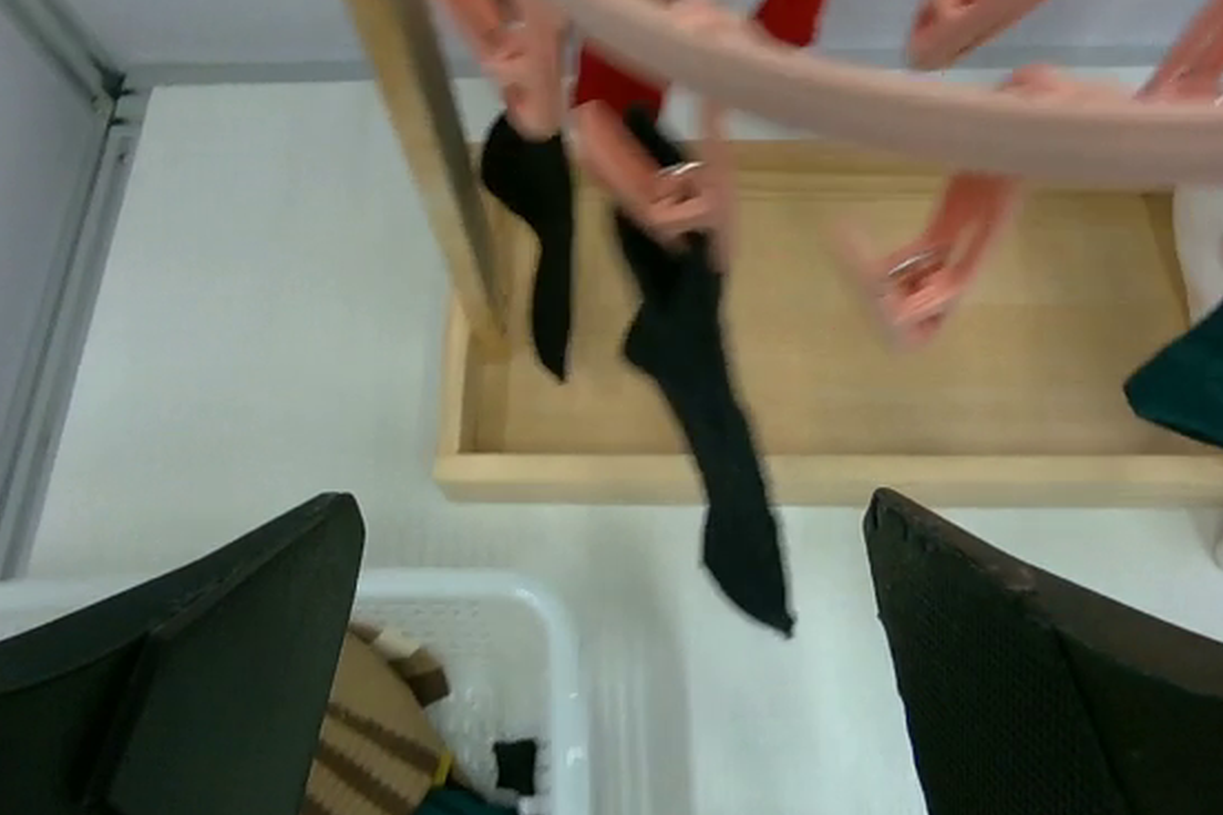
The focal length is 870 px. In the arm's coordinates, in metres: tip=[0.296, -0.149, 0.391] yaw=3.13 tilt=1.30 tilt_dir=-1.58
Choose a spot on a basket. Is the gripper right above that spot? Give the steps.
Basket: pixel (501, 634)
Going straight down, the gripper lands at: (623, 709)
Error right in the image: about -0.063 m
Error up in the image: about 0.032 m
Image right, in the arm's axes = (cos(yaw), sin(yaw)) = (cos(3.13), sin(3.13)) = (-1.000, 0.012)
Image up, in the arm's axes = (-sin(yaw), cos(yaw)) = (-0.012, -1.000)
Move = error right * image right + error up * image up = -0.063 * (-1.000, 0.012) + 0.032 * (-0.012, -1.000) = (0.063, -0.033) m
New position = tip + move = (0.296, -0.149) + (0.063, -0.033) = (0.359, -0.182) m
Distance to move = sqrt(0.063^2 + (-0.033)^2) = 0.071 m
Lined up (within 0.02 m)? 0.071 >= 0.02, so no
